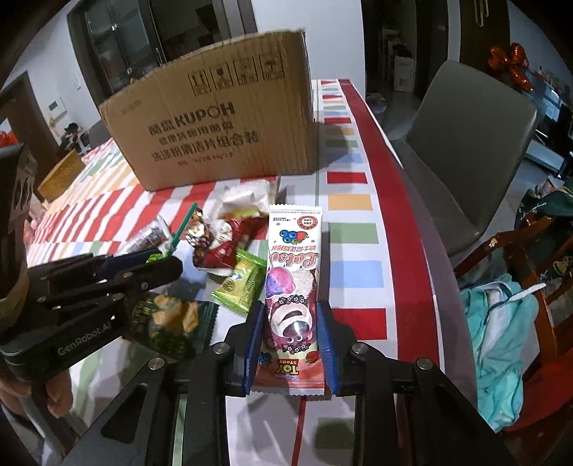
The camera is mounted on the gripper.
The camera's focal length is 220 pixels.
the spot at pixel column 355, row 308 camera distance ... 14 cm
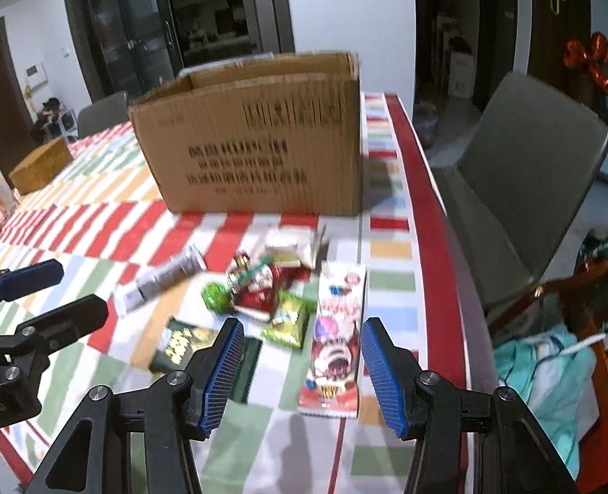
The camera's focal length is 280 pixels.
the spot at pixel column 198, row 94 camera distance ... 20 cm
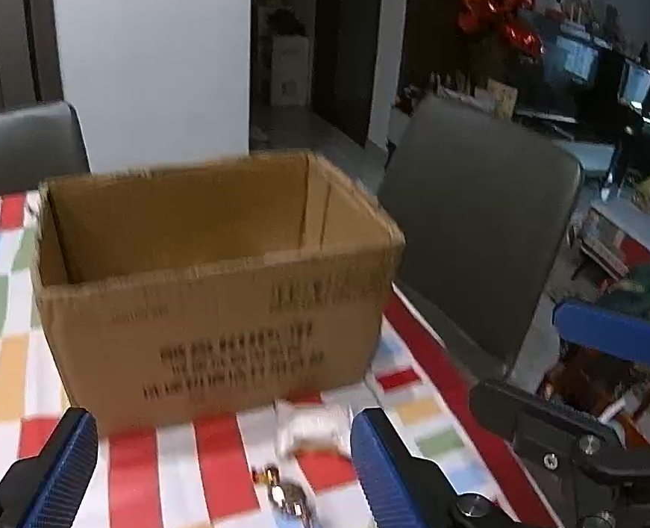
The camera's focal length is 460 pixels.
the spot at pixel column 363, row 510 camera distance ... 29 cm
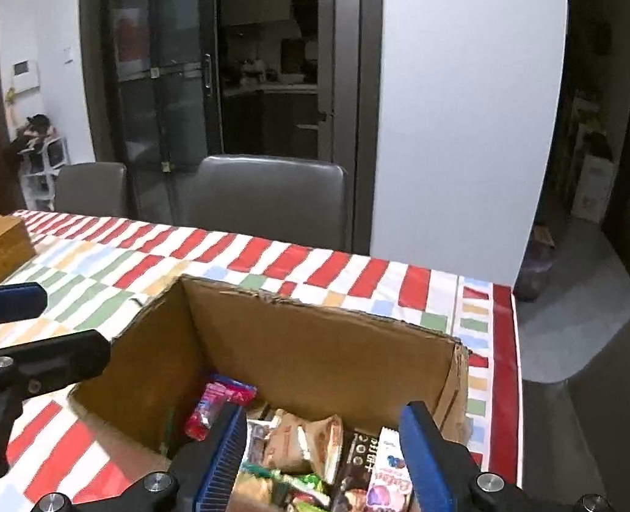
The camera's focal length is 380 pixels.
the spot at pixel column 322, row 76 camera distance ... 148 cm
